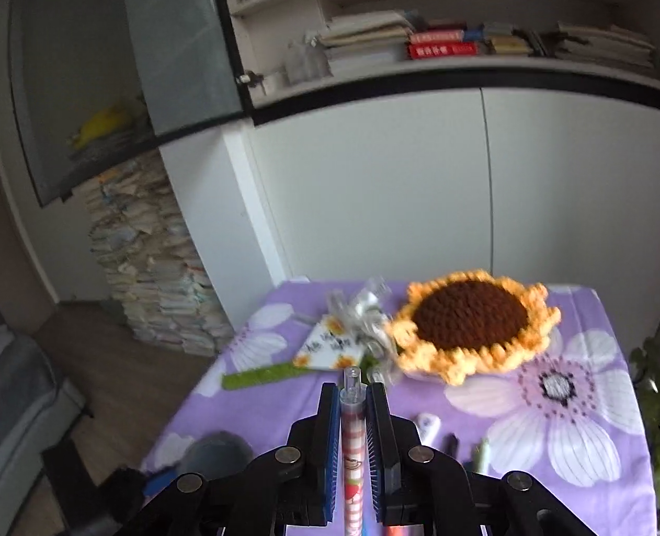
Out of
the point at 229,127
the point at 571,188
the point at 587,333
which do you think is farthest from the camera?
the point at 229,127

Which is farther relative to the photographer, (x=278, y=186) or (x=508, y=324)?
(x=278, y=186)

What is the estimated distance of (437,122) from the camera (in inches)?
21.89

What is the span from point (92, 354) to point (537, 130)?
93.03 inches

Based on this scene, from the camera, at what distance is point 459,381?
0.277 m

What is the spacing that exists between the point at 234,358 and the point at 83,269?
8.169ft

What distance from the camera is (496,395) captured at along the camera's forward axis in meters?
0.298

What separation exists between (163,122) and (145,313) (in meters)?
1.181

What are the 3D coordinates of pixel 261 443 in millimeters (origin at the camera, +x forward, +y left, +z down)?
(318, 80, 193)

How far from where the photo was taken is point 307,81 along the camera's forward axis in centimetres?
63.4

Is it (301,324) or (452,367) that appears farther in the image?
(301,324)

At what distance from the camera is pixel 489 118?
514 millimetres

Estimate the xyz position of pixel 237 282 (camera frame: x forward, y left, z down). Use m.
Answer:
(0.884, 0.260, 0.036)

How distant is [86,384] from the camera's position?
1346 mm

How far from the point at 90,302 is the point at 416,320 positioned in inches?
121.48

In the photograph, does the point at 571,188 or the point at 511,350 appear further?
the point at 571,188

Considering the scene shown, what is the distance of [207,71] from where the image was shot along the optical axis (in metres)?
0.572

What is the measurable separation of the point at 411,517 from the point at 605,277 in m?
0.797

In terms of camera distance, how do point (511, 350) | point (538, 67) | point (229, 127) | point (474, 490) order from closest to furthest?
point (474, 490)
point (511, 350)
point (538, 67)
point (229, 127)

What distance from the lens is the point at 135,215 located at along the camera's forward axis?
105.2cm

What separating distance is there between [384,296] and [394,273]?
0.354m

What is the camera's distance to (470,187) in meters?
0.598

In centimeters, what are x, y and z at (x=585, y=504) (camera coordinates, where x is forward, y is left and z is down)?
(15.4, -22.3, 19.9)
